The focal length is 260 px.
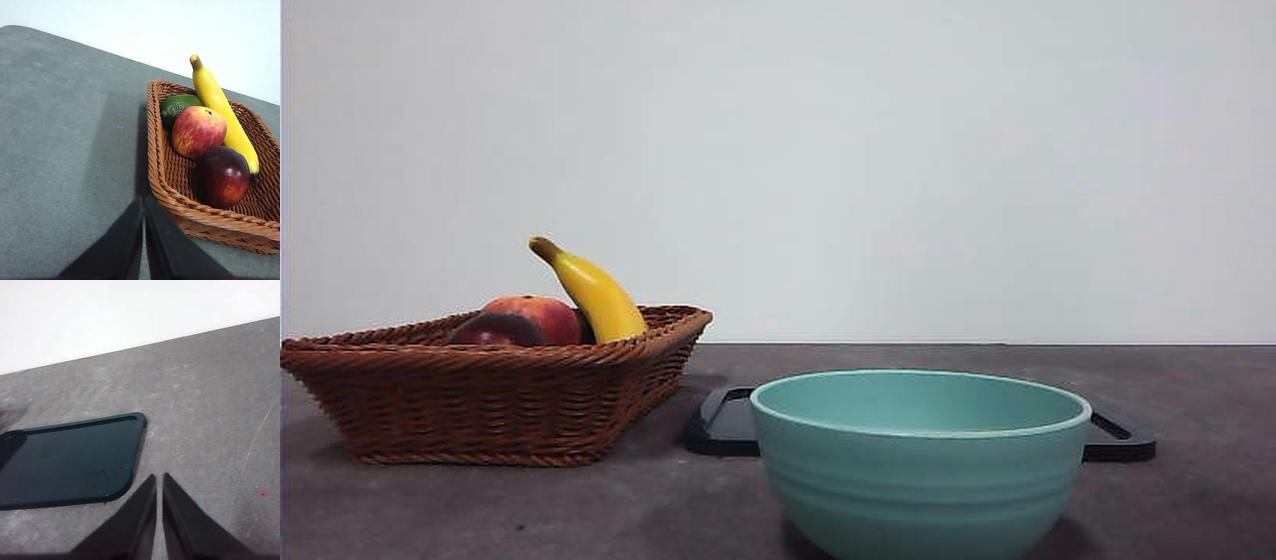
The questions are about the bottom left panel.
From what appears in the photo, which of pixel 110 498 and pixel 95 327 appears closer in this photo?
pixel 110 498

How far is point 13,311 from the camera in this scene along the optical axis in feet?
2.416

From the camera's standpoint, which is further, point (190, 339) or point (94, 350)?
point (94, 350)

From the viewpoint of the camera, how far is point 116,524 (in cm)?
8.0

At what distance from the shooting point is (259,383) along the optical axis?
39.5 cm

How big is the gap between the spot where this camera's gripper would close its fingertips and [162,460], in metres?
0.192

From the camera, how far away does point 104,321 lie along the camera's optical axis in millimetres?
707

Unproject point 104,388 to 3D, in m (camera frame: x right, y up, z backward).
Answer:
(-0.072, 0.064, -0.542)

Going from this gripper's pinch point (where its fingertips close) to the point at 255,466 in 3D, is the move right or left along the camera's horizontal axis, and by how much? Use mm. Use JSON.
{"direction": "right", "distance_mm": 110}

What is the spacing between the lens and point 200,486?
264mm

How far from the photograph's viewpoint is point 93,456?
0.354 meters

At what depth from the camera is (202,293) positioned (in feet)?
2.059

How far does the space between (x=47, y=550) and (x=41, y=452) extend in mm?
170

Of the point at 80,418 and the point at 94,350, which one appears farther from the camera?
the point at 94,350

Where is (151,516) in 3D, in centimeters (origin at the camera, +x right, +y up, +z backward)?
(0.4, -3.6, -9.8)

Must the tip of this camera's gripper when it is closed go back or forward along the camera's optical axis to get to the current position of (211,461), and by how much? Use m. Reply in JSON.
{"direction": "forward", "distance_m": 0.166}

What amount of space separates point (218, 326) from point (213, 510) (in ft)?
1.803

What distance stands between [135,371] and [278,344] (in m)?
0.293

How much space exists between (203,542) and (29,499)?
292 mm

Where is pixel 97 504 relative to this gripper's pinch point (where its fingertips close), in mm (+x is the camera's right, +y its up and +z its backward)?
(-55, -61, -163)

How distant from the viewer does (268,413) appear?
0.328 meters

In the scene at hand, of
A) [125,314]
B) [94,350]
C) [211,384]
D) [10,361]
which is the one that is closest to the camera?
[211,384]

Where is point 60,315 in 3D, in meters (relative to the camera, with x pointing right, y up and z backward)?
(-0.211, 0.278, -0.719)

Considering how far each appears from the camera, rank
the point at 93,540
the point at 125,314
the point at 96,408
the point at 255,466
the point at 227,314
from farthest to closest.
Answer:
1. the point at 125,314
2. the point at 227,314
3. the point at 96,408
4. the point at 255,466
5. the point at 93,540

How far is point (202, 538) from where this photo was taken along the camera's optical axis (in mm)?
71

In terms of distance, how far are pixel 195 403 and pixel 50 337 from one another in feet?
1.745

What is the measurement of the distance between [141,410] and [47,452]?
0.154 meters
